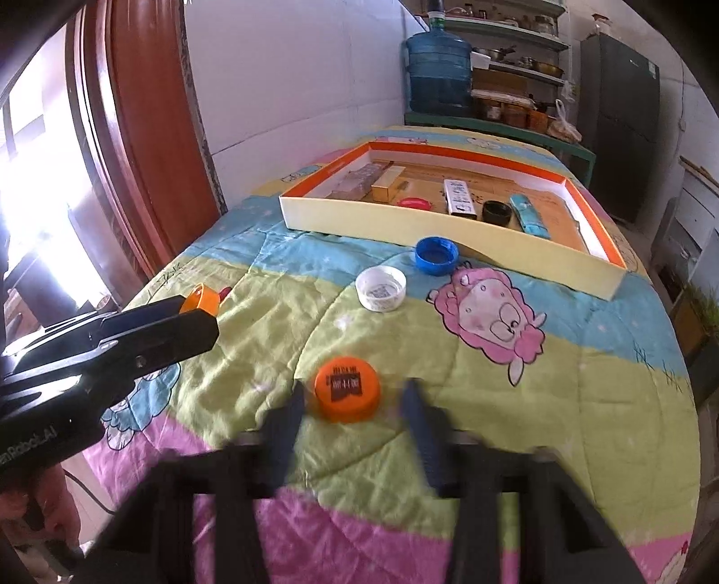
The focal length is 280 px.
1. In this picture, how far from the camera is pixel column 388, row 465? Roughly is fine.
About 0.10 m.
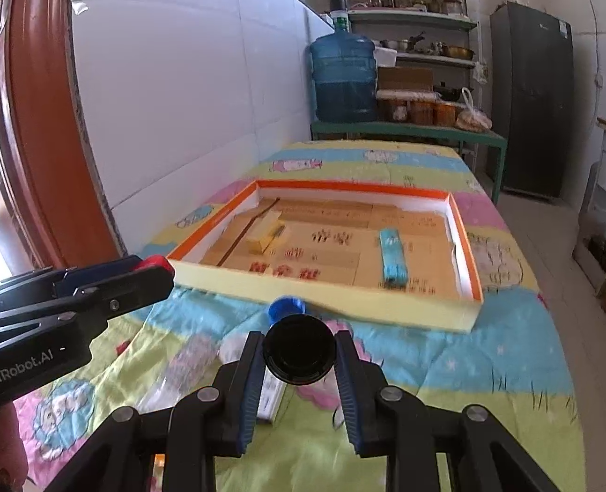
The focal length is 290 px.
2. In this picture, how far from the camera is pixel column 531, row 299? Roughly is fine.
About 0.22 m.
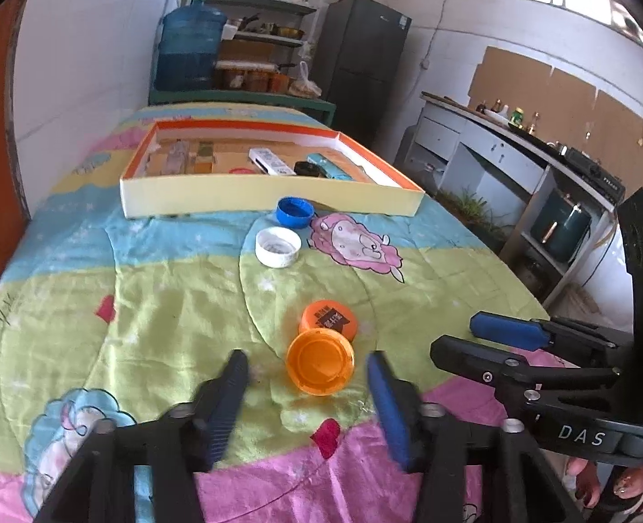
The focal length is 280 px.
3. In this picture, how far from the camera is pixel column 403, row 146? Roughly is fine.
About 1.85 m.
